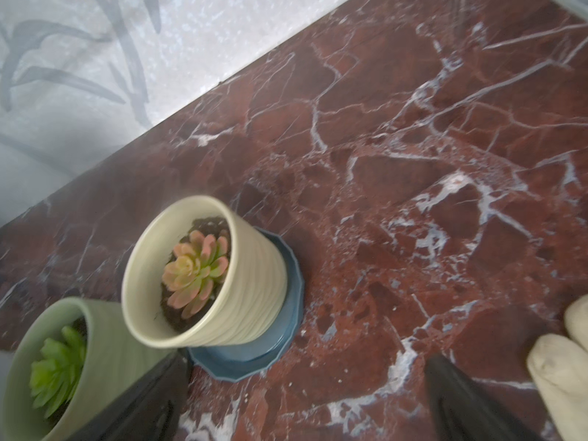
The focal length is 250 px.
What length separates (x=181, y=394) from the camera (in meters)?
0.091

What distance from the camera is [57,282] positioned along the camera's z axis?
407 mm

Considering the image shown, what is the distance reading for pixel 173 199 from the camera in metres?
0.371

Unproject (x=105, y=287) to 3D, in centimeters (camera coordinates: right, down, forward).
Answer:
(-26.4, 8.9, 35.9)

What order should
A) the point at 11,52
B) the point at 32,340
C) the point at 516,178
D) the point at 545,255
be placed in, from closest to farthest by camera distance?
the point at 545,255, the point at 516,178, the point at 32,340, the point at 11,52

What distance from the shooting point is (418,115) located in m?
0.261

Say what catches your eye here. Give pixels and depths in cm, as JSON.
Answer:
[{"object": "cream pot", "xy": [257, 275], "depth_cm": 18.6}, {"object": "succulent", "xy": [194, 275], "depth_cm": 18.6}]

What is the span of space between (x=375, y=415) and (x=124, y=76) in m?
0.554

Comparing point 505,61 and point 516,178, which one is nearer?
point 516,178

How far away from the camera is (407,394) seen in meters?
0.182

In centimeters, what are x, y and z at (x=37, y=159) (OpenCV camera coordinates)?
(-49.3, -10.9, 49.6)

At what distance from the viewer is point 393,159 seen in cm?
25.5

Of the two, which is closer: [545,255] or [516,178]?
[545,255]

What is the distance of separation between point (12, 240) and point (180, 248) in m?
0.575

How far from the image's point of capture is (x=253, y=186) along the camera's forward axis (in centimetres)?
31.8

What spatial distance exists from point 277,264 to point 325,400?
4.39 inches

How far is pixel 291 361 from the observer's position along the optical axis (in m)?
0.223

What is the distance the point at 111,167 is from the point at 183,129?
0.169 meters
